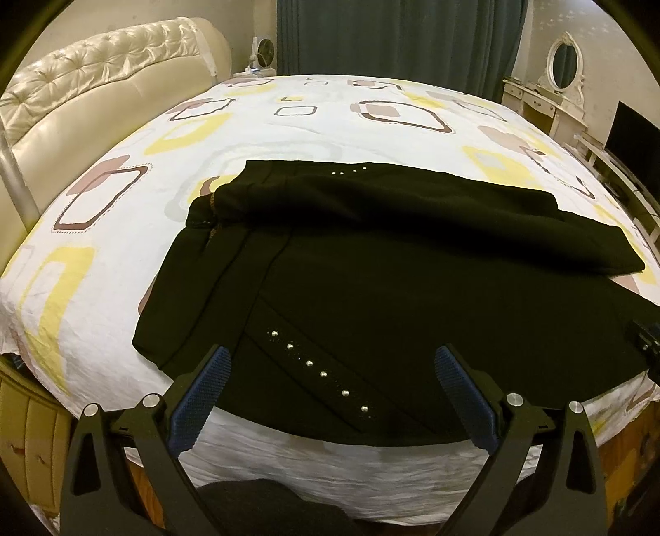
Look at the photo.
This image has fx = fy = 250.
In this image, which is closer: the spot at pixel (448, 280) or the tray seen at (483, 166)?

can't see any tray

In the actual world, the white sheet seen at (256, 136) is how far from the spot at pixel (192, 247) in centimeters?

33.2

